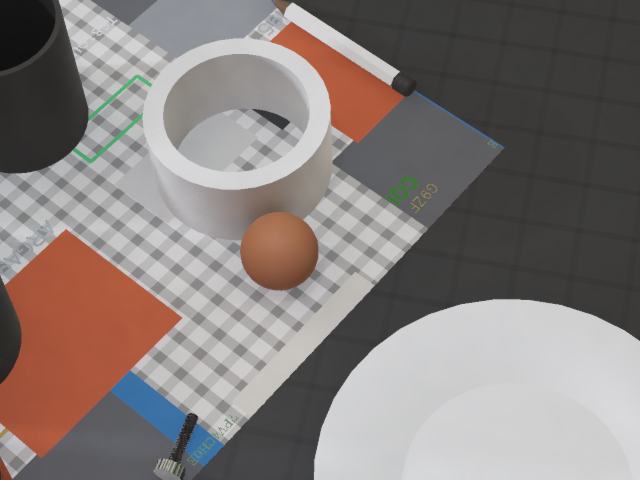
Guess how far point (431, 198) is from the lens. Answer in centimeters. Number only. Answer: 78.2
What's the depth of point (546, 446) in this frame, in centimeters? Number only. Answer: 70.1
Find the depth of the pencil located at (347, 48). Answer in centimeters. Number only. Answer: 82.6
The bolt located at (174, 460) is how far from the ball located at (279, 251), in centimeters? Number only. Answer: 11.4
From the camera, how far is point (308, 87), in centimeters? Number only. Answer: 76.4
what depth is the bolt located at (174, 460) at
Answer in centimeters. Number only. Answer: 69.7
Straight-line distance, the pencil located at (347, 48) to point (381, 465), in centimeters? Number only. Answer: 25.2
